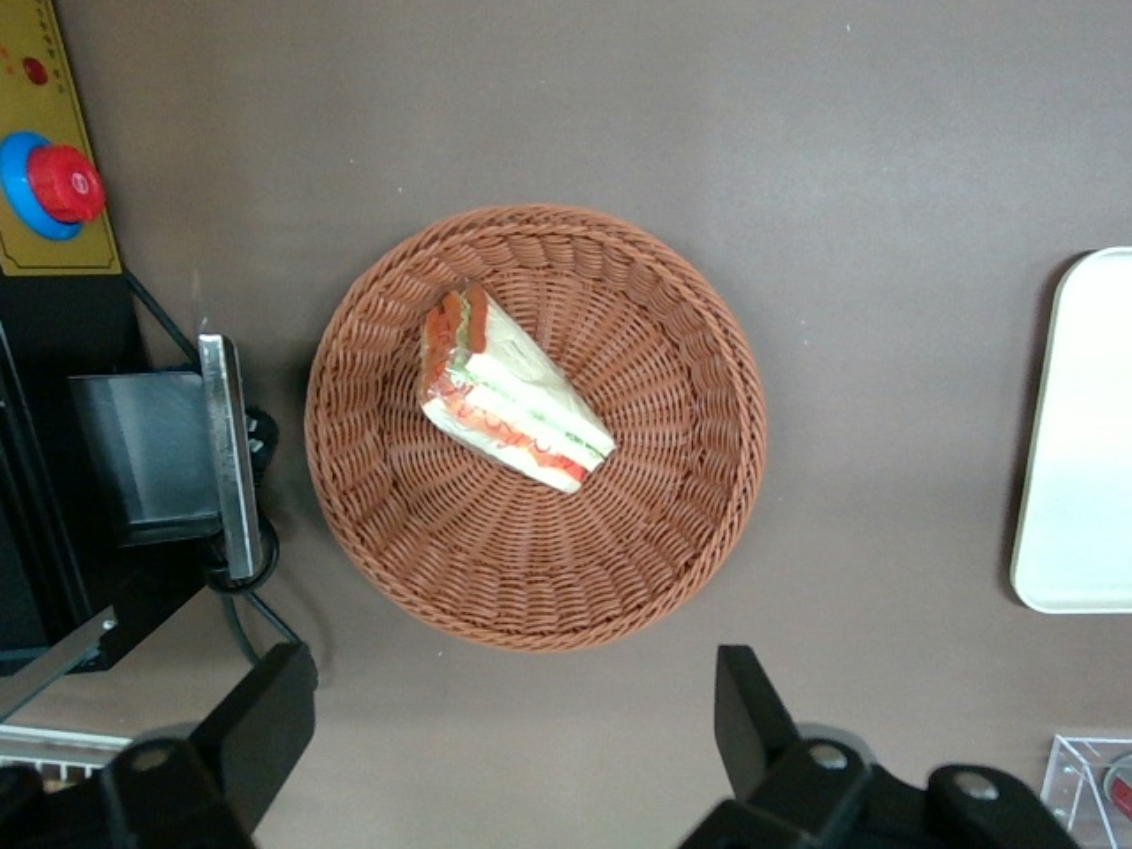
Of the sandwich at (x=510, y=398) and the basket at (x=681, y=533), the larger object in real life is the basket.
The sandwich at (x=510, y=398) lies, in relation to the basket at (x=681, y=533), on the left side of it in the image.
